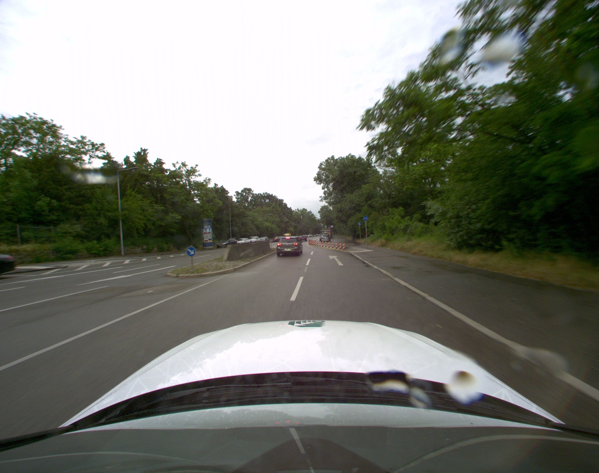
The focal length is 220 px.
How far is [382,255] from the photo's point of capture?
1427 cm

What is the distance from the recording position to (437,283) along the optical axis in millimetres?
6352

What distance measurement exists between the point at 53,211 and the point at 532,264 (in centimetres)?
3055

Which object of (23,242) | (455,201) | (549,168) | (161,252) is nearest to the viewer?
(549,168)

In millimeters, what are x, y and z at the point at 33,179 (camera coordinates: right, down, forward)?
(-21358, -4378, 17743)

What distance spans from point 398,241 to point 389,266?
8655mm

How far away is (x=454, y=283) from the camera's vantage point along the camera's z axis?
250 inches

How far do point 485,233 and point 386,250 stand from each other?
781 centimetres

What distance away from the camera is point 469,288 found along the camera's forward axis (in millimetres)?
5727

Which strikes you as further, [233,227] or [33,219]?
[233,227]

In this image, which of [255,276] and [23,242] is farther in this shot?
[23,242]

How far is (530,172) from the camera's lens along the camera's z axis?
536cm

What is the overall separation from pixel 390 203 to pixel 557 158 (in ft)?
84.5

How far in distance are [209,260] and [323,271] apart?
7560 millimetres

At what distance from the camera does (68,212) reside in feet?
63.0

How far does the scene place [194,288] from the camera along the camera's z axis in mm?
6879

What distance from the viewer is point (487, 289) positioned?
5.50 metres

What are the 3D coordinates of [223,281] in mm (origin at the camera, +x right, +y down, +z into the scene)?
(-2808, 1614, 7876)

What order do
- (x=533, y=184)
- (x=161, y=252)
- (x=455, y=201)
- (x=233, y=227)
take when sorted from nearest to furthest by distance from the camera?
(x=533, y=184), (x=455, y=201), (x=161, y=252), (x=233, y=227)

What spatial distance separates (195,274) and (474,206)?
476 inches

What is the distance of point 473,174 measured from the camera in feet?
22.8

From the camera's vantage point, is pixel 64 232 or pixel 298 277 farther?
pixel 64 232

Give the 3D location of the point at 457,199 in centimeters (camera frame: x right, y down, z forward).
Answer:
(778, -179, 1136)
